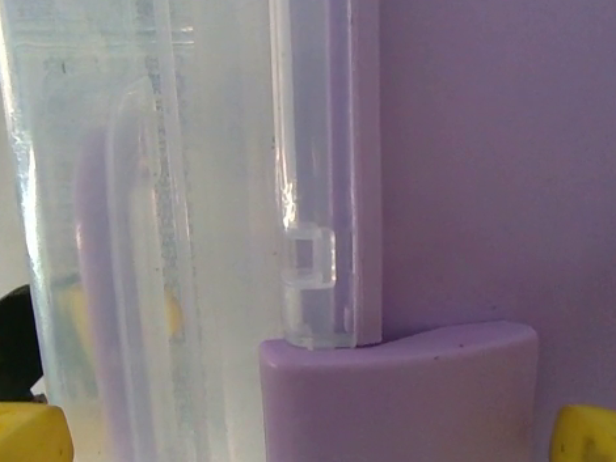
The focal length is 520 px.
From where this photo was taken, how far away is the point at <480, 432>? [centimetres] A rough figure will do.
About 8 centimetres.

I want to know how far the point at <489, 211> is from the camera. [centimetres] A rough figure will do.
About 9 centimetres.

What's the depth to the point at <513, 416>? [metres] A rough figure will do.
About 0.09 metres.

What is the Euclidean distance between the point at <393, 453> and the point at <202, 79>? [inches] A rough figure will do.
About 3 inches.

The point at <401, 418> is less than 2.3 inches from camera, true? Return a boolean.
False

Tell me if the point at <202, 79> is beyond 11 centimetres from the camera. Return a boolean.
False

